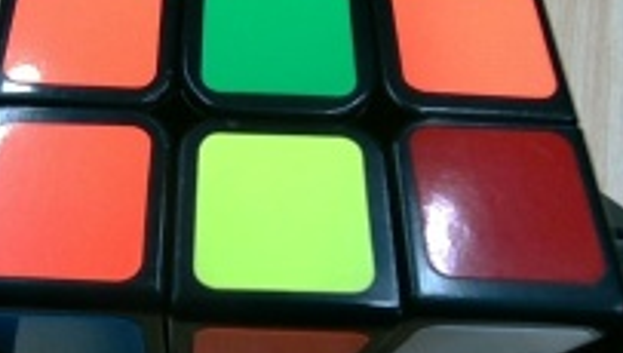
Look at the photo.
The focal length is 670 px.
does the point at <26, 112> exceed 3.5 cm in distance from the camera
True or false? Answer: true
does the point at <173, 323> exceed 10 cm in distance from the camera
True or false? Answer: false
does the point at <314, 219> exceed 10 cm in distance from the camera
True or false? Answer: false
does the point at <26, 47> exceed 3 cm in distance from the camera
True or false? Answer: true
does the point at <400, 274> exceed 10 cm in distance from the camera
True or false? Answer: false
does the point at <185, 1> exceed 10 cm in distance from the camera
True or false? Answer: false
